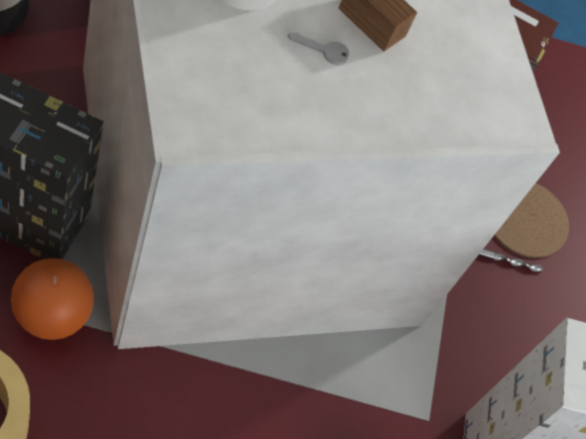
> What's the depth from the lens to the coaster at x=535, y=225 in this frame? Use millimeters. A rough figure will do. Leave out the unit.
1160
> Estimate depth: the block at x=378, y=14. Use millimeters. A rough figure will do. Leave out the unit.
806
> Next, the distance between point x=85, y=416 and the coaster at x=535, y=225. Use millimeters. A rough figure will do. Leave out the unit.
494
